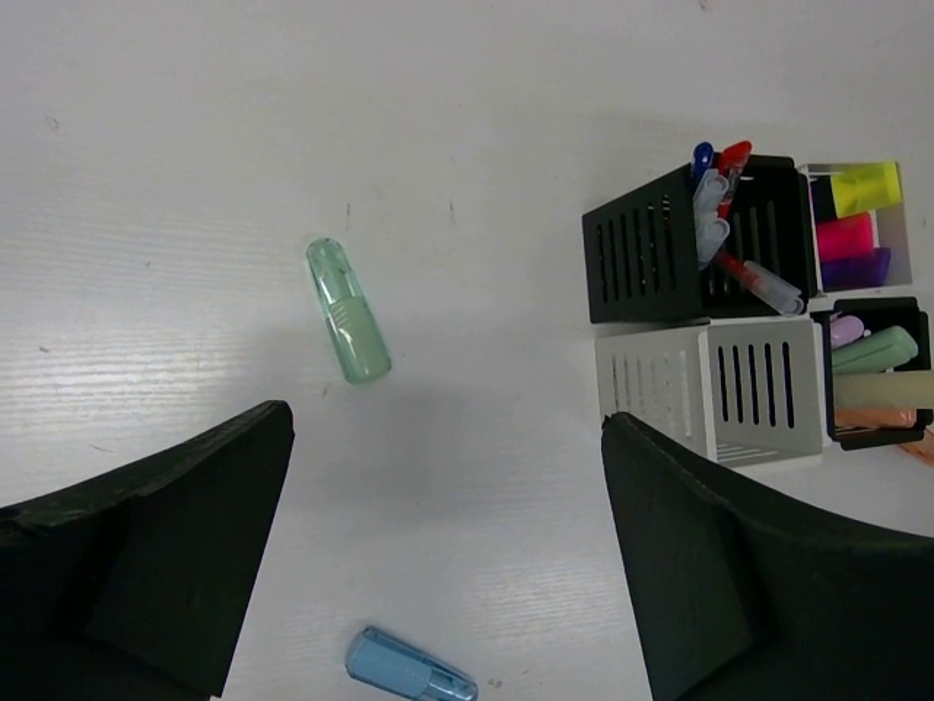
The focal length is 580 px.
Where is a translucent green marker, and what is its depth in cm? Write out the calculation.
Position in the image: (361, 351)
Edges: (322, 238), (372, 380)
Span in pixels = sqrt((372 - 322)**2 + (380 - 238)**2) = 151 px
Physical span ~ 8.5 cm
Depth = focal length * physical span / span in pixels = 580 * 8.5 / 151 = 32.6 cm
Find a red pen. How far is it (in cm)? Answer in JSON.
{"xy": [734, 156], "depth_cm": 28.2}
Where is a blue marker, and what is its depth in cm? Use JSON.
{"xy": [702, 161], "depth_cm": 27.5}
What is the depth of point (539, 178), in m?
0.38
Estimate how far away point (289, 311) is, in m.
0.33
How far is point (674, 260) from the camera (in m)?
0.30
